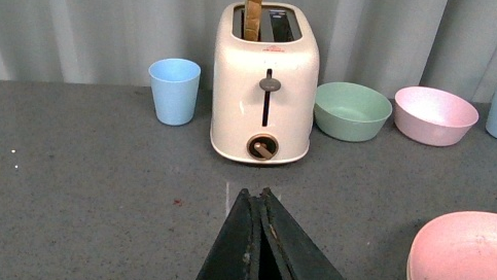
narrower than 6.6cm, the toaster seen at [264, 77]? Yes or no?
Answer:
No
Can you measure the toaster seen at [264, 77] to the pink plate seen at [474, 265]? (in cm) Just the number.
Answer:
29.4
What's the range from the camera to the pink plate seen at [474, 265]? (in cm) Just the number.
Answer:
41.8
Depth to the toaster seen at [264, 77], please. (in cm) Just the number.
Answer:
47.7
